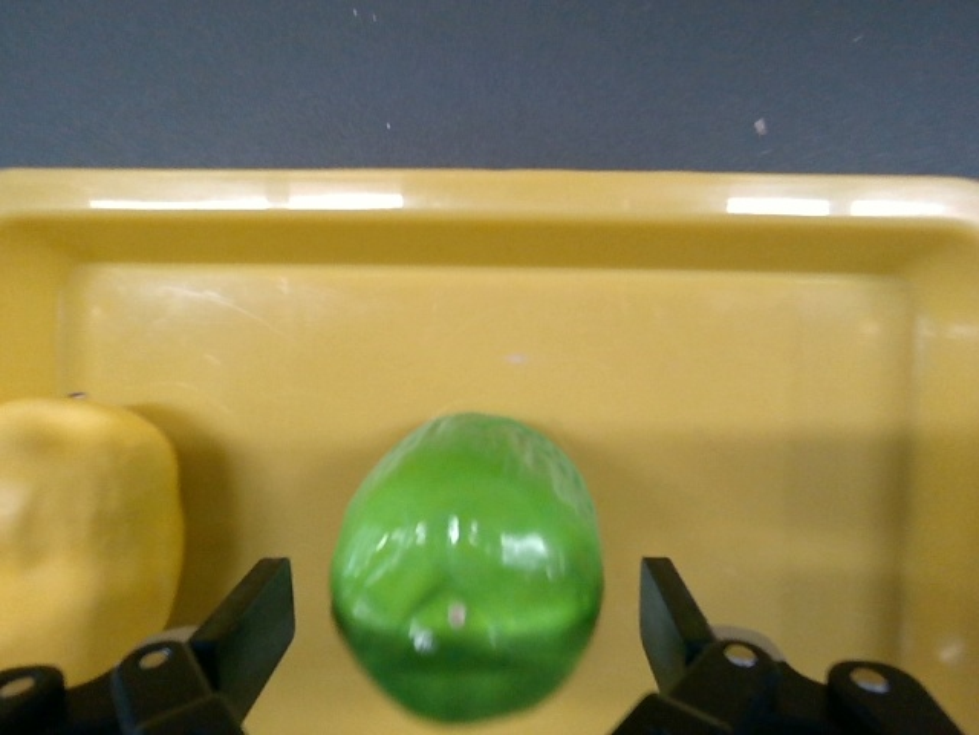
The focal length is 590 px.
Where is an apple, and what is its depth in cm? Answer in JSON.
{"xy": [467, 591], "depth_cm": 12.6}
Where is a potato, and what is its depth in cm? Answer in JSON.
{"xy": [78, 535], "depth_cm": 15.2}
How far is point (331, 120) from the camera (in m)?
0.197
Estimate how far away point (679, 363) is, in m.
0.195
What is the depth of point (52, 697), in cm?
9.8
